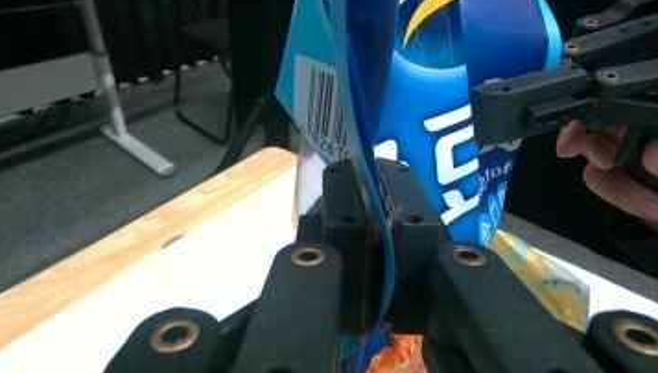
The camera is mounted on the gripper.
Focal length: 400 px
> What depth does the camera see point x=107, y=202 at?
~1.44 metres
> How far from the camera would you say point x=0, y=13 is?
~1.44 metres
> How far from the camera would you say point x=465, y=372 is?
~0.07 metres
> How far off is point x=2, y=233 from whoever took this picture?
~1.28 metres
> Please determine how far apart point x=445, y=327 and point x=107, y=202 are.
~1.60 metres
